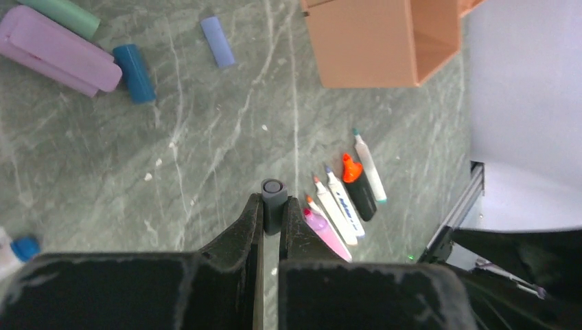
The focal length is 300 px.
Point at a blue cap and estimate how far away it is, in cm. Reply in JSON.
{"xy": [134, 73], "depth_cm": 15.8}
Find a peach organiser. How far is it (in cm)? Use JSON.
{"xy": [370, 48], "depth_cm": 21.6}
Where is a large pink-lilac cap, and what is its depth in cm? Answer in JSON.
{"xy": [59, 49], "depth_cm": 12.8}
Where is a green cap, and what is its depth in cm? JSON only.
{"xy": [68, 15], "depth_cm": 13.4}
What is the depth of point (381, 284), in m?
0.032
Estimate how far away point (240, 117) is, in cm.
21.7
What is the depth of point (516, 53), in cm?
49.4
